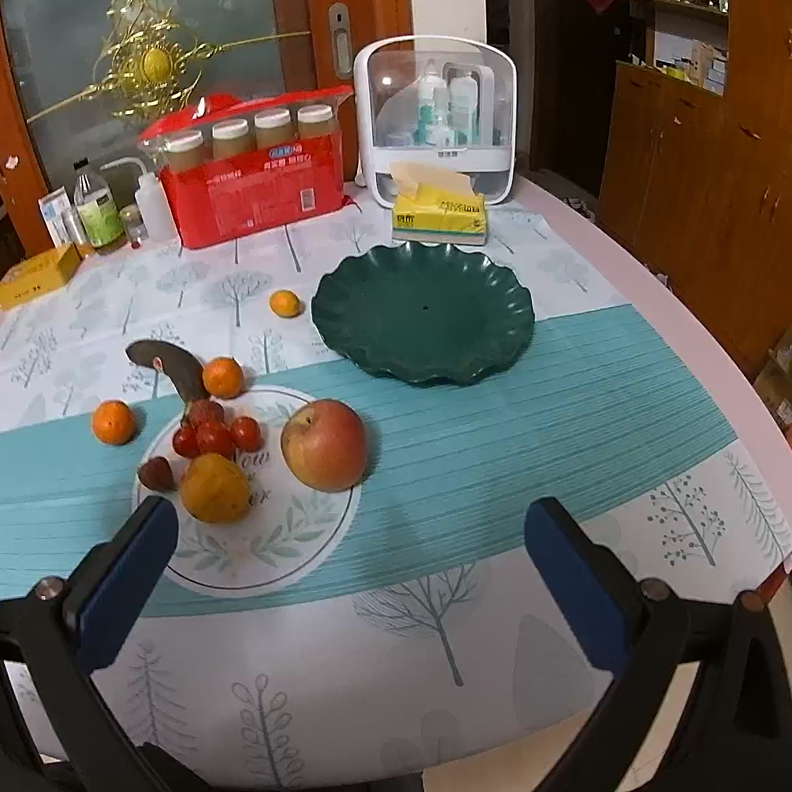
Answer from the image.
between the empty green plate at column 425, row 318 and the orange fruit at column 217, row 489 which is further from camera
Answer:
The farther one is the empty green plate.
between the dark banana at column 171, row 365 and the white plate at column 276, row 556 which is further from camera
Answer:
The farther one is the dark banana.
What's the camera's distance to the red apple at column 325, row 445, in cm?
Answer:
It's about 29 centimetres away.
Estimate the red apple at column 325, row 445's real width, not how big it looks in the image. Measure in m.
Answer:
Just about 0.06 metres.
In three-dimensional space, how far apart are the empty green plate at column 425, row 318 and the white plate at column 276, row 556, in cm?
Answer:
It's about 29 centimetres.
